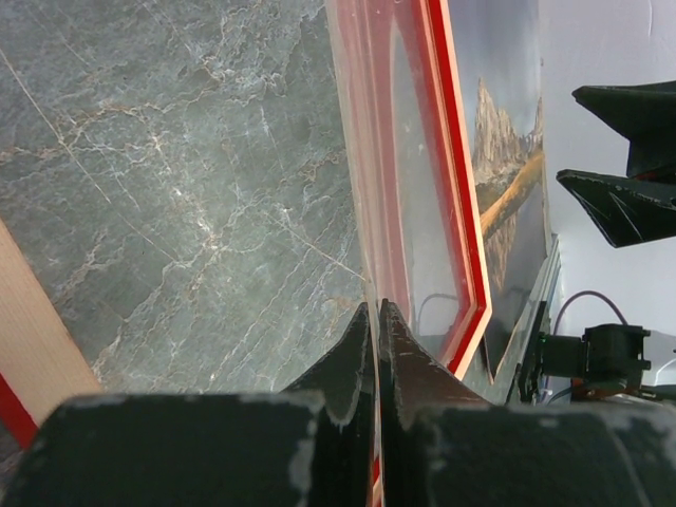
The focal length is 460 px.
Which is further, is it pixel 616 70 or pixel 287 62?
pixel 616 70

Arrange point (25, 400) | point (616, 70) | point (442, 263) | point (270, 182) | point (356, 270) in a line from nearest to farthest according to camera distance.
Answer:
point (25, 400), point (270, 182), point (356, 270), point (442, 263), point (616, 70)

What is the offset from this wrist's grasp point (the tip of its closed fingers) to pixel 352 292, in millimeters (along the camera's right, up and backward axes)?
(-5, -3, -112)

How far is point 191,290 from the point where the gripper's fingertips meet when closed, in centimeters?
7.1

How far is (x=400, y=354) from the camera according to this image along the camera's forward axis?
97mm

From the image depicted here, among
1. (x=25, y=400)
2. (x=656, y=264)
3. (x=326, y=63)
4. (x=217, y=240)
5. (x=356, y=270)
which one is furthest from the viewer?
(x=656, y=264)

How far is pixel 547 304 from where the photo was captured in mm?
757

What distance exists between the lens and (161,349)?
162 mm

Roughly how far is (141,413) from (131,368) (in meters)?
0.131

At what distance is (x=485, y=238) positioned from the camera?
1.455ft

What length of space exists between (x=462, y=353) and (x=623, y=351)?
35.7 centimetres

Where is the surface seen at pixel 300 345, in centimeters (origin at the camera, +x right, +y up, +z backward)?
(-1.7, -4.4, -22.2)

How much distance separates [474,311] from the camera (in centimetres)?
41.3

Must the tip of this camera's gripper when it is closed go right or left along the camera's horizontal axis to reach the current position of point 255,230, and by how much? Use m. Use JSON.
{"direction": "left", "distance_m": 0.048}

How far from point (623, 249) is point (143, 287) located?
0.910 m

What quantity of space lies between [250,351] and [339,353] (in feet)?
0.343

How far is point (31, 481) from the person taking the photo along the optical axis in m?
0.033

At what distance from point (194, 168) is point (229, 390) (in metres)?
0.087

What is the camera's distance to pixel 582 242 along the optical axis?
2.822ft

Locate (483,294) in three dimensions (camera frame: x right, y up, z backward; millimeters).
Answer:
(134, -38, -411)

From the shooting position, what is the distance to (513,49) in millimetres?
478

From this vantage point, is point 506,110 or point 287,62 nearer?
point 287,62

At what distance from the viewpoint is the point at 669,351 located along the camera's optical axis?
1.827 ft

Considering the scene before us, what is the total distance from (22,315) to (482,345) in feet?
1.358

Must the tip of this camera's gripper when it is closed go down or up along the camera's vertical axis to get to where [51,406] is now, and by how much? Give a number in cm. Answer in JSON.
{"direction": "down", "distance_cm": 2.1}

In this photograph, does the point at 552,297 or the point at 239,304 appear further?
the point at 552,297

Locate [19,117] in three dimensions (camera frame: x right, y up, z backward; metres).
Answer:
(-0.083, 0.036, -0.129)
